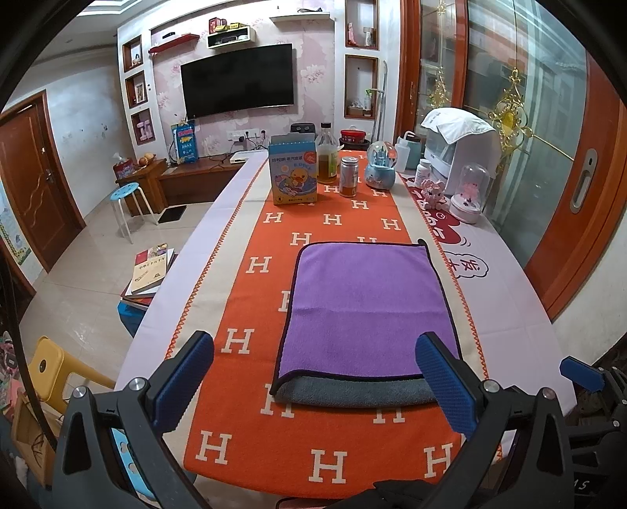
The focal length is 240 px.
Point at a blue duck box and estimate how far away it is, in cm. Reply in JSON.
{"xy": [292, 174], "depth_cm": 60.0}
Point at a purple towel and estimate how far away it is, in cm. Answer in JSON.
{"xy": [368, 305], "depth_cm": 40.4}
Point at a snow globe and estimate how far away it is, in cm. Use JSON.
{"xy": [380, 164], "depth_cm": 69.7}
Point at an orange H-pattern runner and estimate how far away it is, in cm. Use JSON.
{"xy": [243, 341], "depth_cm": 36.0}
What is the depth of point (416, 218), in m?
0.615
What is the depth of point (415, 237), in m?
0.553
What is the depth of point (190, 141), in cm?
206.5
